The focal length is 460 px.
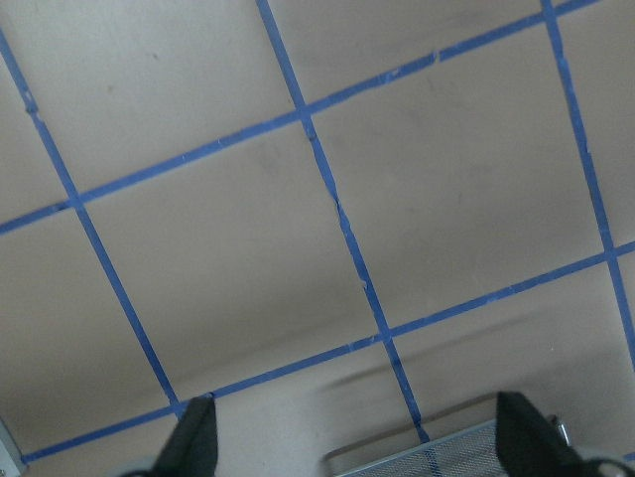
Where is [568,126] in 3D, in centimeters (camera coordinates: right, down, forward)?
(23.5, -10.6, 43.5)

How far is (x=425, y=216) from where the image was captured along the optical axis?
0.453 m

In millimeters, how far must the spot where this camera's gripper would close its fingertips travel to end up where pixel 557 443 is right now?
67

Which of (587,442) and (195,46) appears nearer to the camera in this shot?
(195,46)

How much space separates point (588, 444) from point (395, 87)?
1.427 feet

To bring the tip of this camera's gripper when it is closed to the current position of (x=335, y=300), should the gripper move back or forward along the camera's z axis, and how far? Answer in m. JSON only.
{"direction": "forward", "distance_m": 0.311}

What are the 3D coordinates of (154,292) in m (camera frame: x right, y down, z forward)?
(-0.169, 0.055, 0.472)

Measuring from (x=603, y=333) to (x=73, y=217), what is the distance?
0.551 m

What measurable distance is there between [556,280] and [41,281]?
20.58 inches

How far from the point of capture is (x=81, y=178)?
1.473ft

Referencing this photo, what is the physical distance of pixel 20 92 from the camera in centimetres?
43.3

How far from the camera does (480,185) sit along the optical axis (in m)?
0.447

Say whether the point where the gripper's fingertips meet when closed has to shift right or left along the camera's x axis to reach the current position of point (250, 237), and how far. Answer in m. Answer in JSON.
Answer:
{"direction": "left", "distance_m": 0.080}

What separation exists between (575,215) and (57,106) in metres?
0.510

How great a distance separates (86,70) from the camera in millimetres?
429

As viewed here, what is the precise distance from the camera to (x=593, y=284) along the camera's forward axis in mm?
465

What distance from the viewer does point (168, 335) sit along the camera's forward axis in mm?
481

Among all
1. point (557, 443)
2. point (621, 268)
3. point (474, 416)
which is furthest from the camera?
point (474, 416)

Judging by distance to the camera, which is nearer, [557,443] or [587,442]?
[557,443]

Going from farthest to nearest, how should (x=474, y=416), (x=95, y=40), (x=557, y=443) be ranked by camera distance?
(x=474, y=416) > (x=95, y=40) > (x=557, y=443)

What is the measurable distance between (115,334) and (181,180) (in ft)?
0.583

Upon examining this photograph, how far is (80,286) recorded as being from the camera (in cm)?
47.1

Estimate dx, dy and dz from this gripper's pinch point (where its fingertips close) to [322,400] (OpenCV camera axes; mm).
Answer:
(-8, 116, 334)

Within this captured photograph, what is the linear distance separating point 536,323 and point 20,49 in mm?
568

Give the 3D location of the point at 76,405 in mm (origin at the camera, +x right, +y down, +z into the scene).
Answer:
(-263, 181, 498)

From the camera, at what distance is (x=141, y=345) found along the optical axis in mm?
483

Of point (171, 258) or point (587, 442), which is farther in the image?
point (587, 442)
